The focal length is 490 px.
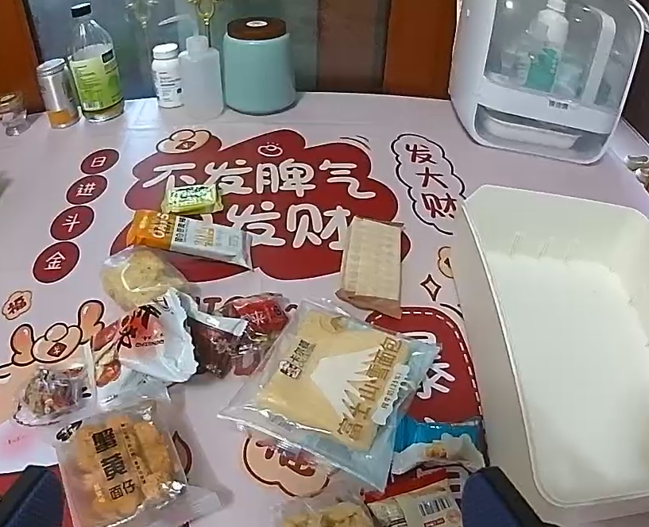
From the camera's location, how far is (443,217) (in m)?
0.550

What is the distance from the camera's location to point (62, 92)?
64.4cm

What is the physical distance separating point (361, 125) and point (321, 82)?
0.583ft

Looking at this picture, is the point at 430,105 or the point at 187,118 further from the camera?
the point at 430,105

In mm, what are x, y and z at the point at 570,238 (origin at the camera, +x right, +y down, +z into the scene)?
(272, -35, 491)

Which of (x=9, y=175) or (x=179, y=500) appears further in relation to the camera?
(x=9, y=175)

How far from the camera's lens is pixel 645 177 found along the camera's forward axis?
6.735 ft

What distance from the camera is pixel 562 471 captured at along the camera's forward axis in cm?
33.6

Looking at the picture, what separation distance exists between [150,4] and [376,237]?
53.6 cm

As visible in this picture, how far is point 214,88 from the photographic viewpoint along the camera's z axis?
67.2 cm

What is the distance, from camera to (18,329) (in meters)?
0.398

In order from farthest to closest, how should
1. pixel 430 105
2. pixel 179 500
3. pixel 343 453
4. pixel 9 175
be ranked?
pixel 430 105 > pixel 9 175 > pixel 343 453 > pixel 179 500

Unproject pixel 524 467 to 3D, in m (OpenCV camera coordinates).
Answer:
(0.130, 0.121, 0.269)

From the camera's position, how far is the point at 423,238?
520mm

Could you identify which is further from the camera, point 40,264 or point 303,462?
point 40,264

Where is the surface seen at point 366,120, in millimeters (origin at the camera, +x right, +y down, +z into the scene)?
(66, -213, 704)

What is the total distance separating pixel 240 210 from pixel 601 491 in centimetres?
45.4

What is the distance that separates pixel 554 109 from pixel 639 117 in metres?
2.669

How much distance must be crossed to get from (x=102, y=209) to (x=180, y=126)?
0.204 m

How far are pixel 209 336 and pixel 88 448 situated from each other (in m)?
0.135

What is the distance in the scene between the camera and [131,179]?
57.4 cm

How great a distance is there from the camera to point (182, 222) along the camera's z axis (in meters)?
0.461

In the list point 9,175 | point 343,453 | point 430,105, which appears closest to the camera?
point 343,453
